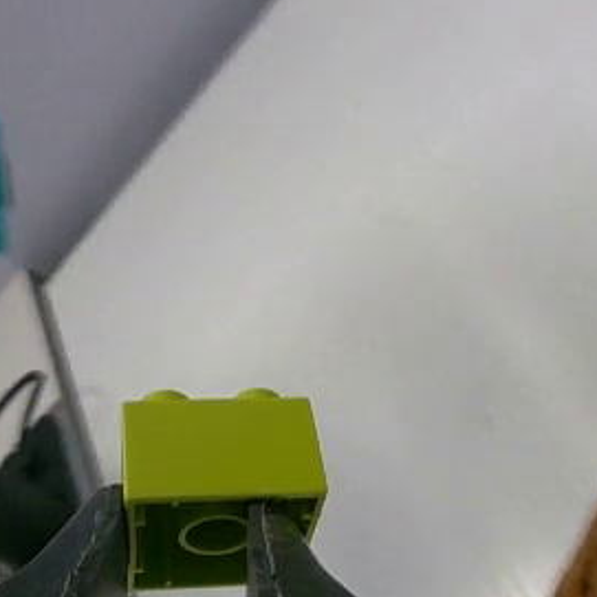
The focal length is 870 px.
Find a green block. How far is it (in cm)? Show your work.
Pixel: (205, 459)
Edge pixels: (124, 492), (324, 487)
Span in pixels = sqrt((324 - 124)^2 + (492 - 487)^2) = 200 px
Actual span: about 3.2 cm
Depth = focal length * actual span / span in pixels = 870 * 3.2 / 200 = 13.9 cm
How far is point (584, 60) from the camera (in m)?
0.44
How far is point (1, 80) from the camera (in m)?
0.70
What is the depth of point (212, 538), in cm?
11.6
